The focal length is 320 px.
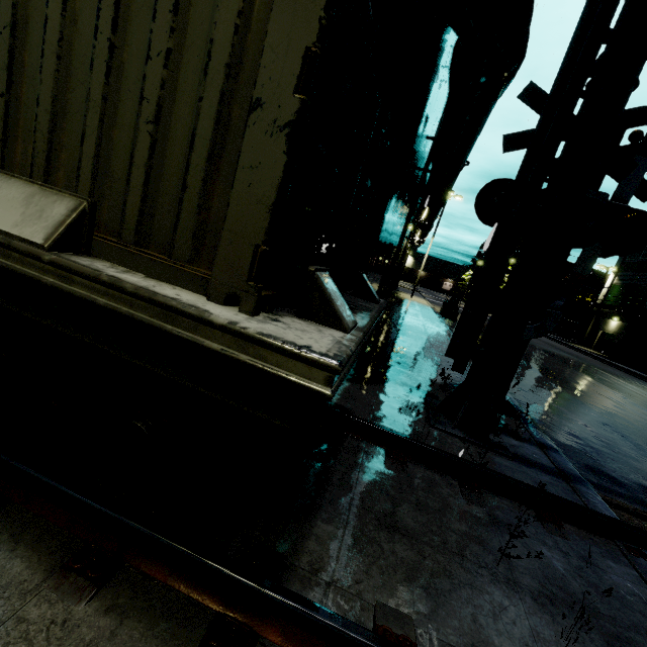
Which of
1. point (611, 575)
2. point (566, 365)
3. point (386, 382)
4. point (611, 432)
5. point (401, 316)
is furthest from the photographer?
point (566, 365)

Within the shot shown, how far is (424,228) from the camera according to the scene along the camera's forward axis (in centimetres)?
2345

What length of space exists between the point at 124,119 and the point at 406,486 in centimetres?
332

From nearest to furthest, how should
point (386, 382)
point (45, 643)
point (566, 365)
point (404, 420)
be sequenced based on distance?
point (45, 643) → point (404, 420) → point (386, 382) → point (566, 365)

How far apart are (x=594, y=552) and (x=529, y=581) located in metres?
1.08

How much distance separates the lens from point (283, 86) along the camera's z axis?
1.17 m

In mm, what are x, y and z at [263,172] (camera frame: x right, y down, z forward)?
(-229, -574, 1229)

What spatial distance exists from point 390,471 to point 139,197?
3.02 meters

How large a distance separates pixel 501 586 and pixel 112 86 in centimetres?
367

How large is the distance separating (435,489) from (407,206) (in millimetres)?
13065

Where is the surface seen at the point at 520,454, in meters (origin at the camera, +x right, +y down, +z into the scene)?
(2.68, 1.78, 4.40)

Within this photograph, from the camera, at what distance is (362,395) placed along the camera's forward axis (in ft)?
15.5

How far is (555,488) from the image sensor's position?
12.4 feet

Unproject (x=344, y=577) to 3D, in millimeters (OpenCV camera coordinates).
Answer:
(126, 1544, 1965)

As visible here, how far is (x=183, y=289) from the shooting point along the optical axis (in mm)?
1428

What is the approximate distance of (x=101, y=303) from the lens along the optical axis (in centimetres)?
129

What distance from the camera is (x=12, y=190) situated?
1.50 m

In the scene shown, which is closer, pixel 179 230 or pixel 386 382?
pixel 179 230

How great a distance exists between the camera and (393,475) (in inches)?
122

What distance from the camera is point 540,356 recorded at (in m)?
18.6

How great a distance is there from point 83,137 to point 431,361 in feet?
25.8

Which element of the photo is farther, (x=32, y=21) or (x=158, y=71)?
(x=32, y=21)
